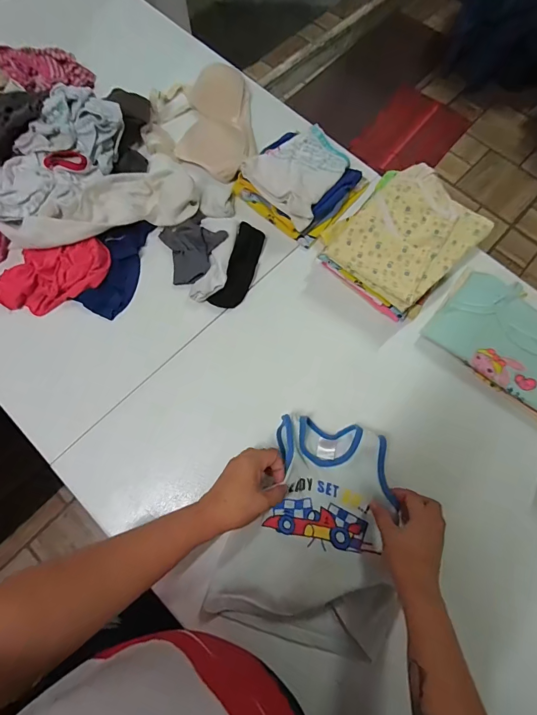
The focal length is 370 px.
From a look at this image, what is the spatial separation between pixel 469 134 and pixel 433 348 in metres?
1.670

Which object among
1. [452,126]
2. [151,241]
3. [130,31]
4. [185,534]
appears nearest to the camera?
[185,534]

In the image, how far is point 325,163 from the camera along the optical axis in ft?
2.135

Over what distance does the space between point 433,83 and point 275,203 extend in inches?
71.69

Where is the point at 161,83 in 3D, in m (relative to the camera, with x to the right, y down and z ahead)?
(-0.244, -0.627, 0.847)

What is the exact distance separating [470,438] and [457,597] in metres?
0.233

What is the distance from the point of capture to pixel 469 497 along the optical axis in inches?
22.81

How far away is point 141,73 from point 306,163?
49.2 centimetres

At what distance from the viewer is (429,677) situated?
32.9cm

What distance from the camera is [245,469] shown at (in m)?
0.442

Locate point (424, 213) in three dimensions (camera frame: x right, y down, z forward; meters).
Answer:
(0.238, -0.221, 0.565)

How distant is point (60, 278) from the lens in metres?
0.581

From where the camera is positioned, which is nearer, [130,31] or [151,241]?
[151,241]

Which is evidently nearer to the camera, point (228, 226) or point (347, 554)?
point (347, 554)

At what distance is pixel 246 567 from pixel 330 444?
197 mm

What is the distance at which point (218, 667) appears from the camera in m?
0.333

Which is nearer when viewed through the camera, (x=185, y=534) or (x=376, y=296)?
(x=185, y=534)

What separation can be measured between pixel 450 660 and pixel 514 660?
263 mm

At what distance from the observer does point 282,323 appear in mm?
626

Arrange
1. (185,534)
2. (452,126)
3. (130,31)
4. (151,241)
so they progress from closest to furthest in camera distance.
(185,534) < (151,241) < (130,31) < (452,126)

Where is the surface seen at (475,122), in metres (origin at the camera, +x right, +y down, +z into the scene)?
(0.980, -1.114, 1.755)

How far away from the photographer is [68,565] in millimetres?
299

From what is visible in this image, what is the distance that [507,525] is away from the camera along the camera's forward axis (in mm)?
549
